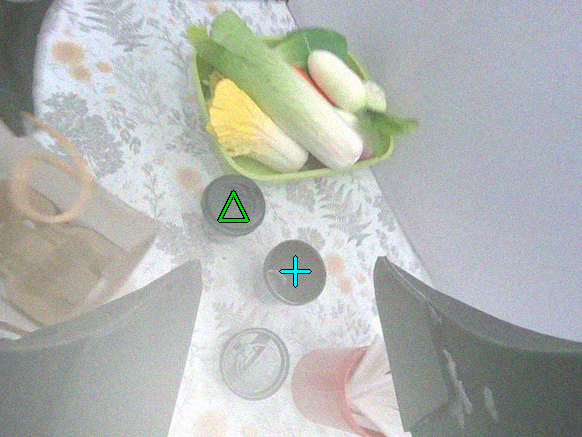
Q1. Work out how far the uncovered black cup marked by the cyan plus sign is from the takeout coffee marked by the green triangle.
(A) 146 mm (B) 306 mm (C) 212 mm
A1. A

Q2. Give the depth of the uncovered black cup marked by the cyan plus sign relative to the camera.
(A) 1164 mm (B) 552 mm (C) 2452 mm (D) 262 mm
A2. B

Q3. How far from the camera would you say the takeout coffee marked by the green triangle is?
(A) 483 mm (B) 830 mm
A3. A

